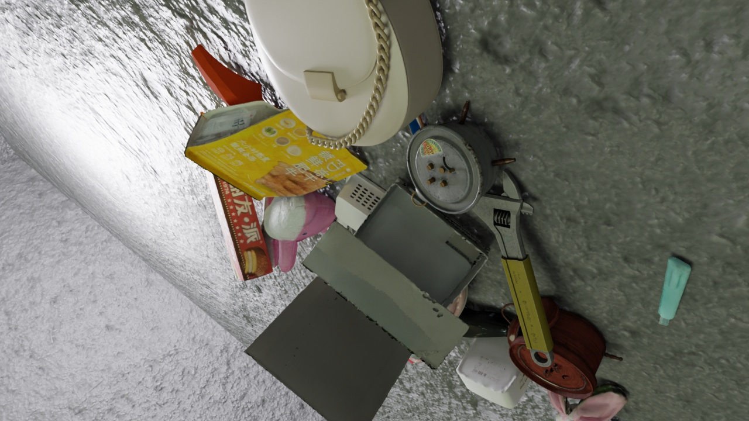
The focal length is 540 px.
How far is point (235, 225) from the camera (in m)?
0.992
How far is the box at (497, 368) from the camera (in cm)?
87.9
